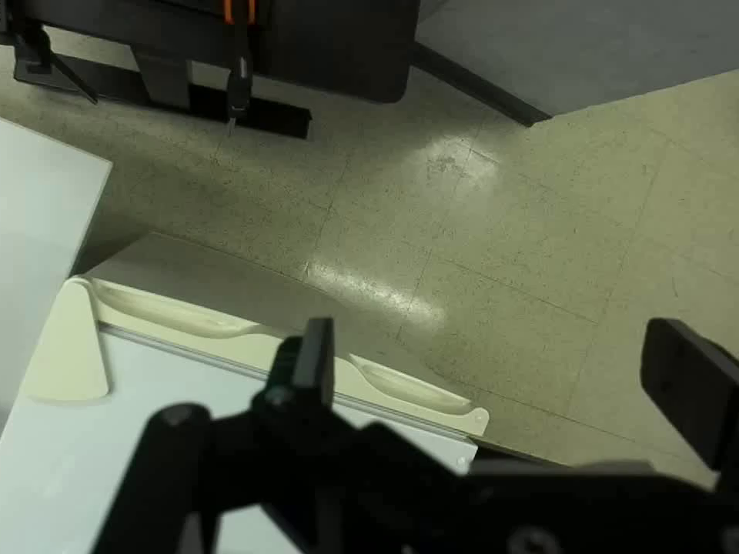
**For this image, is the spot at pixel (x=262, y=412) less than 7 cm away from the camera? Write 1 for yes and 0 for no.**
0

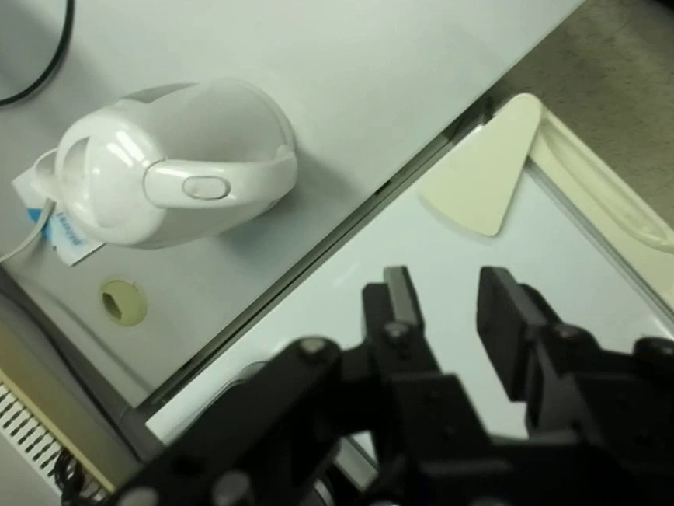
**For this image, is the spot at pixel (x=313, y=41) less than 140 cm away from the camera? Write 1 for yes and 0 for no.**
1

